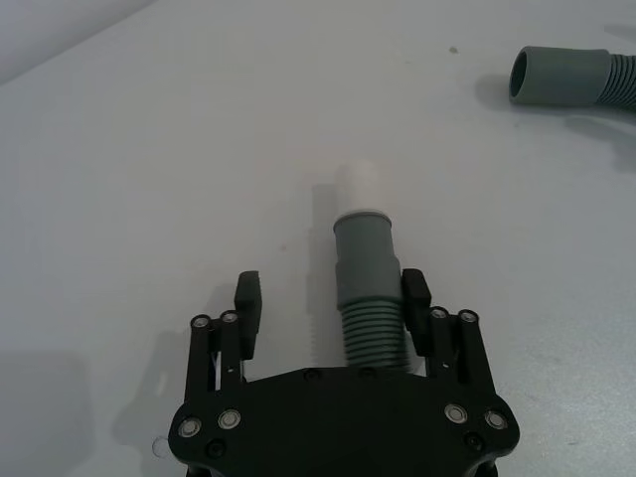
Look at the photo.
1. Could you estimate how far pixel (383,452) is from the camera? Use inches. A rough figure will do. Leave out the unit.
3
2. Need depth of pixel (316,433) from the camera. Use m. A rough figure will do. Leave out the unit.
0.09
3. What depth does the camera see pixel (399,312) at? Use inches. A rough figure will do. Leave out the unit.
6
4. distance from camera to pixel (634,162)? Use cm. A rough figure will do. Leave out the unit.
21
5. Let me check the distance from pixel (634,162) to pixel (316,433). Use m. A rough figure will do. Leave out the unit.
0.23
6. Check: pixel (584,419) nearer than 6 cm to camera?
no
